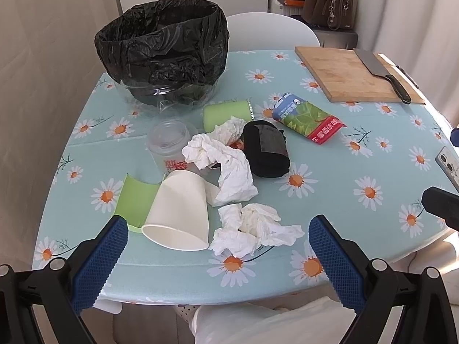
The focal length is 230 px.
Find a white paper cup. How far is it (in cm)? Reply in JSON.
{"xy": [176, 222], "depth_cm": 24.2}
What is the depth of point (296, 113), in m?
0.37
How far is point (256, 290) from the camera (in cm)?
23.7
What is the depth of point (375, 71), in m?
0.48
